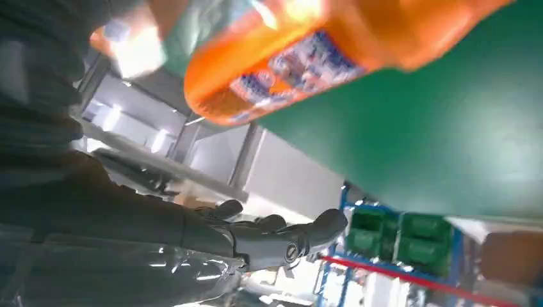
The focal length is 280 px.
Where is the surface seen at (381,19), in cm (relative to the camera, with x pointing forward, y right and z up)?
(13.4, 5.4, 6.6)

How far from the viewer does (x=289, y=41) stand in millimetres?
170

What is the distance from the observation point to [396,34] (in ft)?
0.448

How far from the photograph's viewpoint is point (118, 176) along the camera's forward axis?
1097mm

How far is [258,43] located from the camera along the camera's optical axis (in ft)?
0.618

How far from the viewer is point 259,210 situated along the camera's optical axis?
1.417 m

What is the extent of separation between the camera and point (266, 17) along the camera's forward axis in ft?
0.584

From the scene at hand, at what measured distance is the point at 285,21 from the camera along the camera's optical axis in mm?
167

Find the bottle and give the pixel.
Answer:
(301, 61)

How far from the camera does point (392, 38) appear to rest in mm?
139
